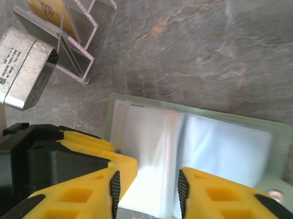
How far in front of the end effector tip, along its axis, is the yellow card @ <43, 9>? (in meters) about 0.147 meters
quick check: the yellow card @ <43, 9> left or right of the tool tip left
